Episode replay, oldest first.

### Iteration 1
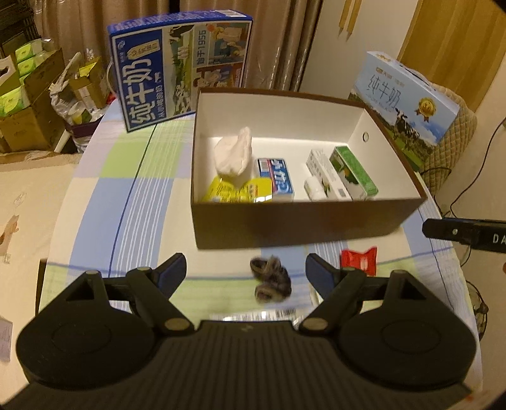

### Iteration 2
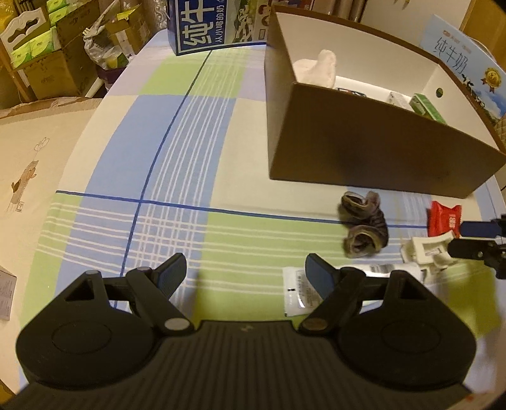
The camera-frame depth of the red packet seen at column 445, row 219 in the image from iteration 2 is 8.6 inches.
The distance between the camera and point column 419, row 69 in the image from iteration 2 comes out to 12.1 inches.
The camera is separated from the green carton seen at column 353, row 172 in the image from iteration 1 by 14.9 inches.
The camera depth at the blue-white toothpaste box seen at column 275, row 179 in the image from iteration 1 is 14.8 inches.
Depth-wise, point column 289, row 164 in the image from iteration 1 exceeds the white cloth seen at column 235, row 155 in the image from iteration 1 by 3.7 inches.
